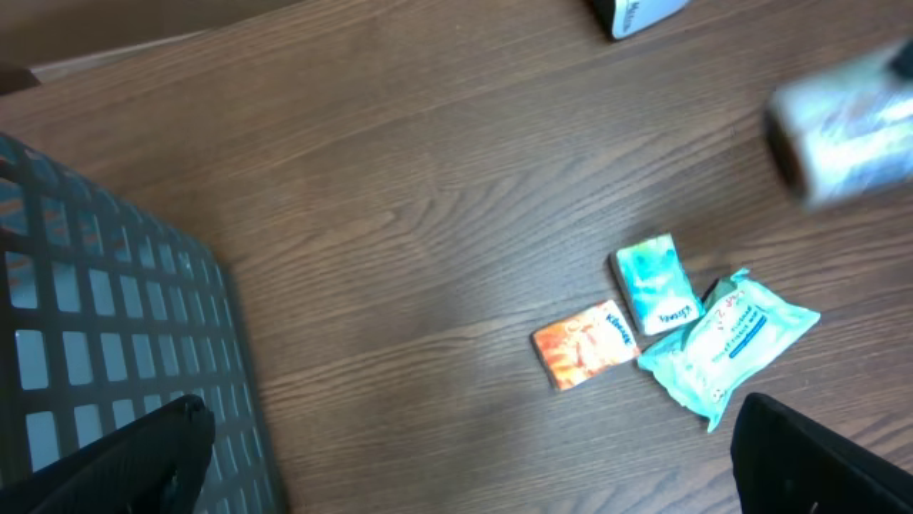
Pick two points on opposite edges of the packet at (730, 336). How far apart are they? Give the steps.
True size ≈ 11.7 cm
Opposite edges: (673, 396), (772, 293)
Apparent size = √((772 − 673)² + (396 − 293)²) = 143 px
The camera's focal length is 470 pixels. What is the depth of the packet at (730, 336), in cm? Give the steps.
Distance = focal length × true size ÷ apparent size = 470 × 11.7 ÷ 143 = 38.5 cm
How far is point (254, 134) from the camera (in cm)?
47.0
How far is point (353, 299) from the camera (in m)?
0.432
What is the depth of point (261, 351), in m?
0.433
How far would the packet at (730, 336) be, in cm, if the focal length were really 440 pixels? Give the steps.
Distance = focal length × true size ÷ apparent size = 440 × 11.7 ÷ 143 = 36.0 cm
